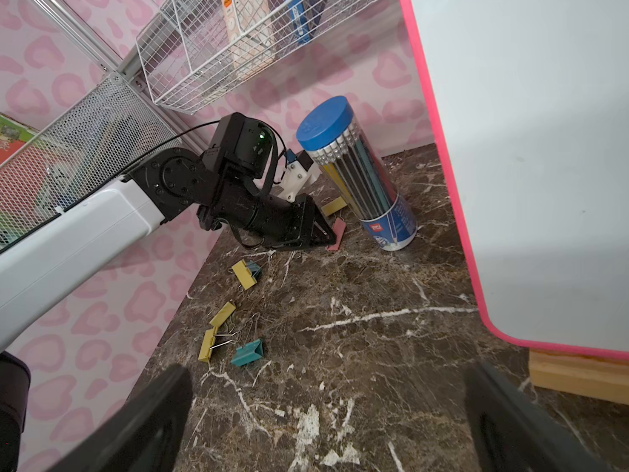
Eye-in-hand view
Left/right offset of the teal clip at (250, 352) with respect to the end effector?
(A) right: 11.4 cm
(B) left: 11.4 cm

B

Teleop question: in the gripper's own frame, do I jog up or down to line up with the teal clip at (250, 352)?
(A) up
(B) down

B

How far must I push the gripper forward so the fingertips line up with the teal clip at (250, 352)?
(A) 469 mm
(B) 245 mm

B

